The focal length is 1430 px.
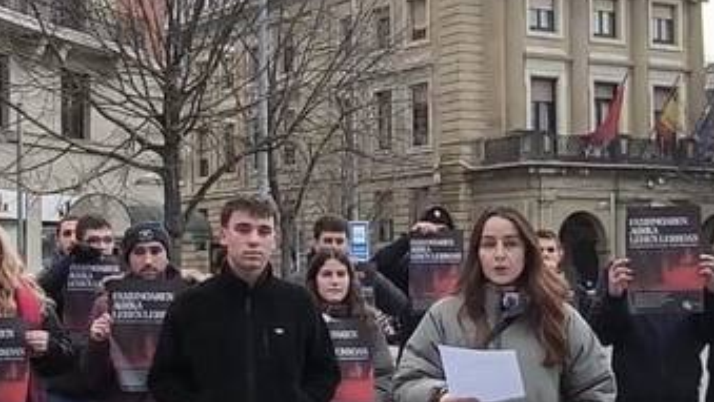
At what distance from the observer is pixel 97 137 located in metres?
41.1

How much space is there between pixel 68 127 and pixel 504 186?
25.3 metres

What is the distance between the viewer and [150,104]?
19.0m

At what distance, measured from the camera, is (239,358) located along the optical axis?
20.0 feet

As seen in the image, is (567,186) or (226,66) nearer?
(226,66)

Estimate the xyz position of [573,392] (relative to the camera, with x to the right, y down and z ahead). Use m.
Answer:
(0.87, 0.77, 5.76)

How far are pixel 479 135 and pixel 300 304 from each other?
53161mm

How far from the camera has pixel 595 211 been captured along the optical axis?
59.3 meters

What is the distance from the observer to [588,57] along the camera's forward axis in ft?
199

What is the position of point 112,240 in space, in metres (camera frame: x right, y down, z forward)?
(-1.50, 0.25, 8.85)

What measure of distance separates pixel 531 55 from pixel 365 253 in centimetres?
2530

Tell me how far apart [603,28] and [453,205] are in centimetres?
1037

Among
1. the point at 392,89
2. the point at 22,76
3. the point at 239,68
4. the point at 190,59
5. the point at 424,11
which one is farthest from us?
the point at 424,11

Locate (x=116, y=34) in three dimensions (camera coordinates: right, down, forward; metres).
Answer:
(-3.45, -2.40, 20.69)

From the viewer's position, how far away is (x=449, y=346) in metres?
5.59

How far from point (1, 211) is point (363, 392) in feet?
101

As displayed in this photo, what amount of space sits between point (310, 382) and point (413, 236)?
4.34 m

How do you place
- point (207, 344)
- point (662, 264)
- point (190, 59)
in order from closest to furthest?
point (207, 344)
point (662, 264)
point (190, 59)

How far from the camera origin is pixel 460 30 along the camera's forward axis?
58401 mm

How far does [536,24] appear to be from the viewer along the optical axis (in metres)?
59.6

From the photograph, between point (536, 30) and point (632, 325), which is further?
point (536, 30)

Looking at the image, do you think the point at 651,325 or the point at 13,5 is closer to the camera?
the point at 651,325

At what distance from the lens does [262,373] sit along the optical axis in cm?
611
